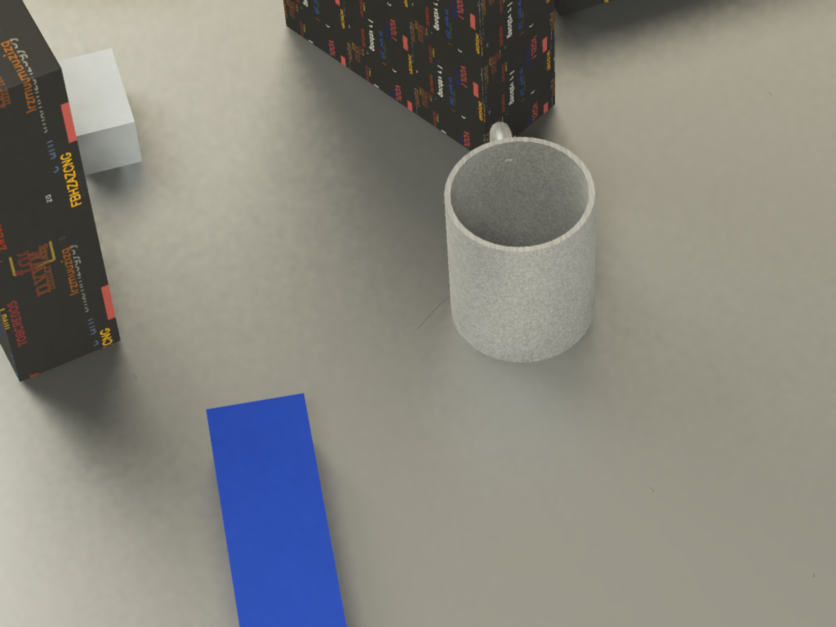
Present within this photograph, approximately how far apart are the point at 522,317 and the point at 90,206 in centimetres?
22.9

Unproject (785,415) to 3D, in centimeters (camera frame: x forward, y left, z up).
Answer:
(142.2, -19.0, -5.3)

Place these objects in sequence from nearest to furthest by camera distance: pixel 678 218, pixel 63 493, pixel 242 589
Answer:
1. pixel 242 589
2. pixel 63 493
3. pixel 678 218

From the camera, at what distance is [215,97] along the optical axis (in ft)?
5.18

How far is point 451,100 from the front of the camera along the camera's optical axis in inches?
60.01

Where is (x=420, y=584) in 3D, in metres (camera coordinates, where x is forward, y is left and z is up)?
(1.370, -0.001, -0.135)

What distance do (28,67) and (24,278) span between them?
138 mm

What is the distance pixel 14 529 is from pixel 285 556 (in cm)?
15.5

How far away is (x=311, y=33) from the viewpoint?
1.59 metres

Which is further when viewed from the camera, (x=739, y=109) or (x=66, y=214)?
(x=739, y=109)

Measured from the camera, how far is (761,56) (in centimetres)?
157.8

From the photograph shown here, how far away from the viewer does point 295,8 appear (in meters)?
1.59

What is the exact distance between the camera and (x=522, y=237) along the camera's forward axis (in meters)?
1.49

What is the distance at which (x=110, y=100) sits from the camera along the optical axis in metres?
1.54

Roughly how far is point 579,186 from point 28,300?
290mm

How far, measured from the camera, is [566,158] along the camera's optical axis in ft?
4.66

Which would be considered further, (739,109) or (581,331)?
(739,109)
